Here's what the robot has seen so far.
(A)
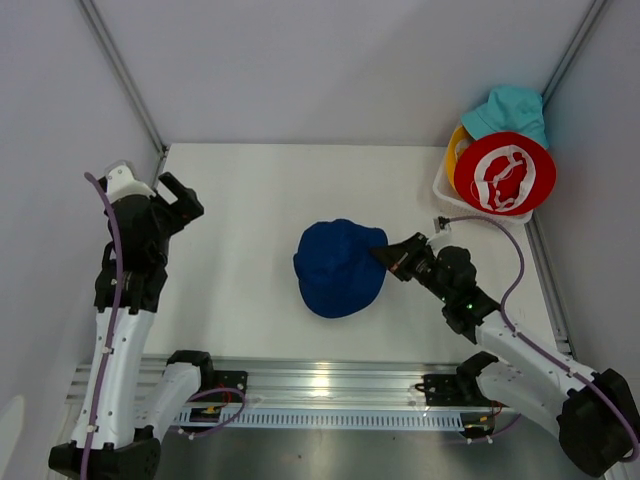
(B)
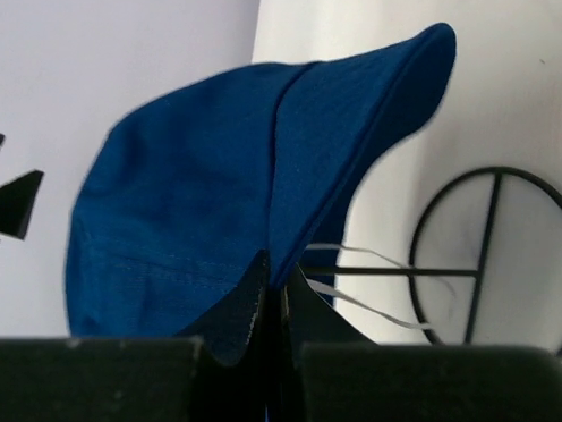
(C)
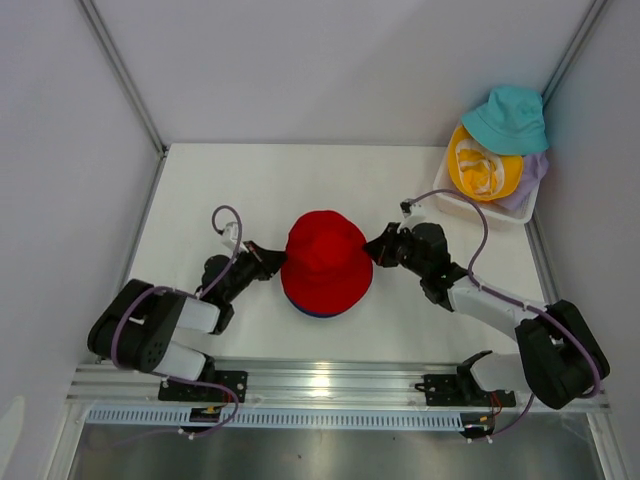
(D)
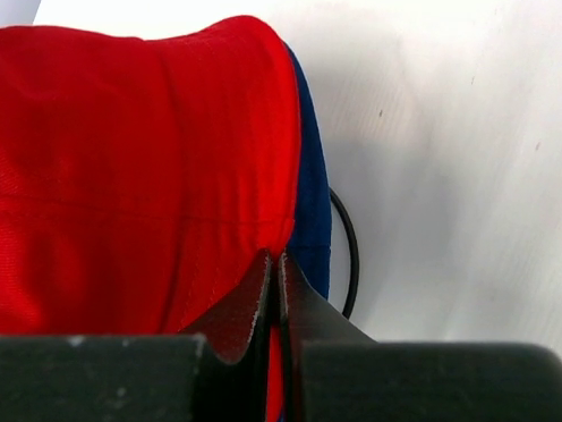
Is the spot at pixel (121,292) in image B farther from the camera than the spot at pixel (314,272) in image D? yes
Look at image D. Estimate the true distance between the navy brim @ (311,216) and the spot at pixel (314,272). 0.8 inches
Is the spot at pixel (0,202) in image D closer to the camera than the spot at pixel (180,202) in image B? yes
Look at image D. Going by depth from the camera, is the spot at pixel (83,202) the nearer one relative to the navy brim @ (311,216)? yes
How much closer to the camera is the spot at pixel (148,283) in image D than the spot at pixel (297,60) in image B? 18.5 inches
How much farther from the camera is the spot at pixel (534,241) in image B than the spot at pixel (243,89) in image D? 4.2 inches
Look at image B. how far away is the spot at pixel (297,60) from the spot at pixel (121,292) 19.3 inches
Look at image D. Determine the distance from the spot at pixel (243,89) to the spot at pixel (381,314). 5.9 inches
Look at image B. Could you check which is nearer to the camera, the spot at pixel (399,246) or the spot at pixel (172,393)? the spot at pixel (172,393)
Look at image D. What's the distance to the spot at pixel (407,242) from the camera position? 9.8 inches
